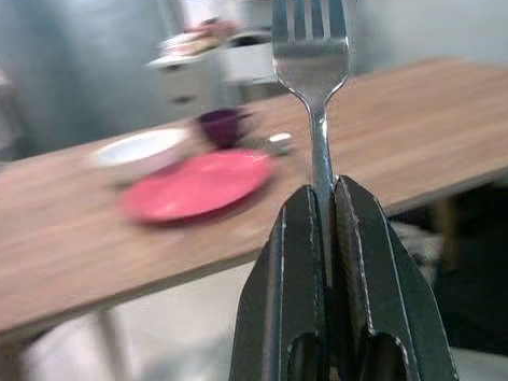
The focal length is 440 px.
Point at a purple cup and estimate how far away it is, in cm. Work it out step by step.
Position in the image: (224, 126)
Edge pixels: (201, 128), (249, 128)
Apparent size = 249 - 201 = 48 px
Actual size ~ 8.4 cm
Distance = focal length * actual size / apparent size = 440 * 8.4 / 48 = 77.0 cm
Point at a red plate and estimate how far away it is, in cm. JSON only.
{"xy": [197, 187], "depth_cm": 61.2}
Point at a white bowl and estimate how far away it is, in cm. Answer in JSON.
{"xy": [130, 158], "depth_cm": 76.7}
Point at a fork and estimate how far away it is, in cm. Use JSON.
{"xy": [312, 65], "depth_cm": 13.4}
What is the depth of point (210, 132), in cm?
75.0
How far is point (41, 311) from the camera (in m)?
0.427
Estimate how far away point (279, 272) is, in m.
0.072
